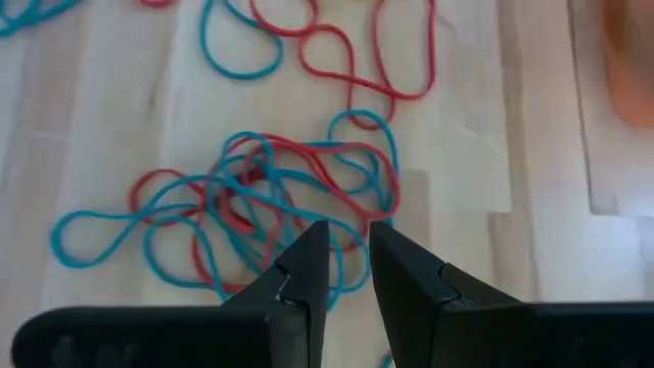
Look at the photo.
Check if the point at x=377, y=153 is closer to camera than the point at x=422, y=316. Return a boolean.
False

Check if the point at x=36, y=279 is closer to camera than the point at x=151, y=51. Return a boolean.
True

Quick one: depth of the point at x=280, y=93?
From the lens, the point at x=280, y=93 is about 6.7 in away.

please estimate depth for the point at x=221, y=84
In camera coordinates, the point at x=221, y=84 has a depth of 6.6 in.

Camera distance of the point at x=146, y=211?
The distance between the camera and the point at x=146, y=211 comes out to 6.0 in.

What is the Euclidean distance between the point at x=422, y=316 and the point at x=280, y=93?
The actual distance between the point at x=422, y=316 and the point at x=280, y=93 is close to 5.2 in.

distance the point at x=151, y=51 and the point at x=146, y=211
The distance separating the point at x=151, y=51 and the point at x=146, y=211 is roughly 3.2 in.

